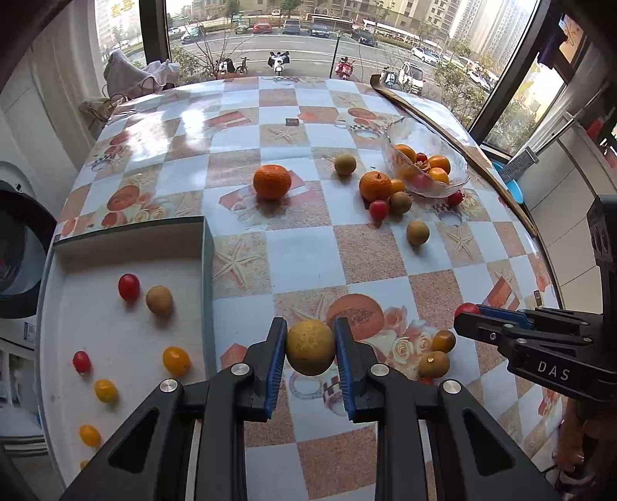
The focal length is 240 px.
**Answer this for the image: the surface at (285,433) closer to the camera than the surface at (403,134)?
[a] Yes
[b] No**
a

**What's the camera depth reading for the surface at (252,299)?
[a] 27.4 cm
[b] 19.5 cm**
b

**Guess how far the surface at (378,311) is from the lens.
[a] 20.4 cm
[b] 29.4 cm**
a

